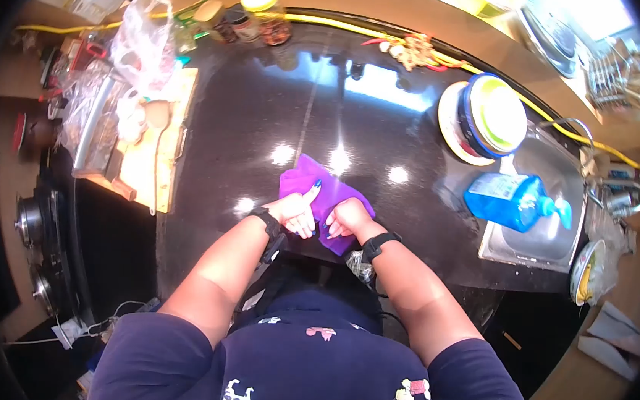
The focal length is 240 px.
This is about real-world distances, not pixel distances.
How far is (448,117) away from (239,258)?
1.654 ft

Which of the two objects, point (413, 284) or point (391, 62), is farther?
point (391, 62)

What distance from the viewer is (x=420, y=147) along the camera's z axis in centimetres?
51.3

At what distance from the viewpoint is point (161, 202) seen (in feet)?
1.740

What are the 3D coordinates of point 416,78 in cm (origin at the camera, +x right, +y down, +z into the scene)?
(24.4, -30.8, 50.0)

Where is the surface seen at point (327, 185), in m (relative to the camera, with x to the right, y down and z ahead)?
(0.015, -0.030, 0.501)

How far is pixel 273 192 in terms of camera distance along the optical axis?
541mm

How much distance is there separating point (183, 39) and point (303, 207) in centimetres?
57.8

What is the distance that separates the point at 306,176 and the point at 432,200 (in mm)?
298

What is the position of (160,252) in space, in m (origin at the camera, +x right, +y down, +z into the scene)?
(-1.133, 0.372, 1.361)

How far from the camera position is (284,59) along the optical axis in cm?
58.7

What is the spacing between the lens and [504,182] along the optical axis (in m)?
0.369

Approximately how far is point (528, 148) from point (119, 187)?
4.504 ft

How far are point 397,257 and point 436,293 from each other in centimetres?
9.2

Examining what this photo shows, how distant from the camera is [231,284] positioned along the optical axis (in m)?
0.299

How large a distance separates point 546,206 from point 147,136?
0.916 meters

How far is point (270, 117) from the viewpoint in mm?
521

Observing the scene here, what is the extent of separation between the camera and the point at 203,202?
21.89 inches

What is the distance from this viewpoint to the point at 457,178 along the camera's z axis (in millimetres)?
502

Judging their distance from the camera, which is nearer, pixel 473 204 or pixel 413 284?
pixel 413 284
